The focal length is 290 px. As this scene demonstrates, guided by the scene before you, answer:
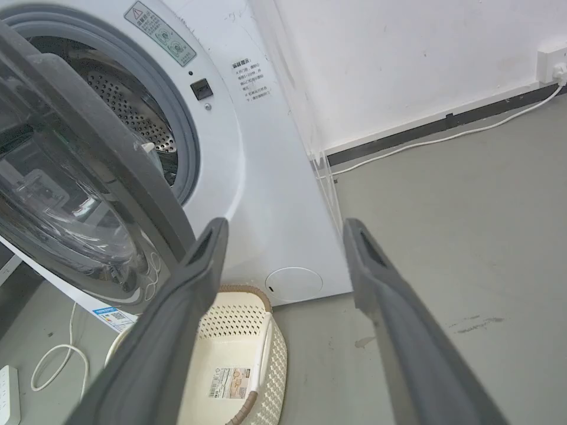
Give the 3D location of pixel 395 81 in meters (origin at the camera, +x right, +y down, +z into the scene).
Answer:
(0.323, -0.381, 0.837)

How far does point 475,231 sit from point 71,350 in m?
1.093

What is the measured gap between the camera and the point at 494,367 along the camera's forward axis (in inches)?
17.38

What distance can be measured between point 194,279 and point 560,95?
1190 mm

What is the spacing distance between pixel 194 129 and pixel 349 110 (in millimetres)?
631

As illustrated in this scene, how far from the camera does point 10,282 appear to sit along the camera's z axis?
1.158 metres

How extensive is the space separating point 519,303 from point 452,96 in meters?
0.627

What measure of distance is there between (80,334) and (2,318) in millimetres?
566

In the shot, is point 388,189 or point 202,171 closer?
point 202,171

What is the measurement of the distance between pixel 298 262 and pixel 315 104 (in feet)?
1.827

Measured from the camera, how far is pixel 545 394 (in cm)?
39.4

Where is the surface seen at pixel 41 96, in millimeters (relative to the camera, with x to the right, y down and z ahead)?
(-148, -71, 168)

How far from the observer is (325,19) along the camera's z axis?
751mm

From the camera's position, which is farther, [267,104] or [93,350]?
[93,350]

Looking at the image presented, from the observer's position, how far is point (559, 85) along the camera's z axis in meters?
0.798

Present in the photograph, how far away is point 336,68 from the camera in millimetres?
823

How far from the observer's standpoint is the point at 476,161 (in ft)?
2.535

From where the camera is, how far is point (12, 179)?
1.444 ft

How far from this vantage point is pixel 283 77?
0.364 meters

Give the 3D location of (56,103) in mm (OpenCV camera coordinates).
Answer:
(-140, -67, 171)

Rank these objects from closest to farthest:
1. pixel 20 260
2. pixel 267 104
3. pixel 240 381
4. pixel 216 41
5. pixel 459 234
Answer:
pixel 216 41 < pixel 267 104 < pixel 240 381 < pixel 459 234 < pixel 20 260

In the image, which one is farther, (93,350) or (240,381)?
(93,350)

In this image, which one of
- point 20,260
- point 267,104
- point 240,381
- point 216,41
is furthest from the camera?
point 20,260
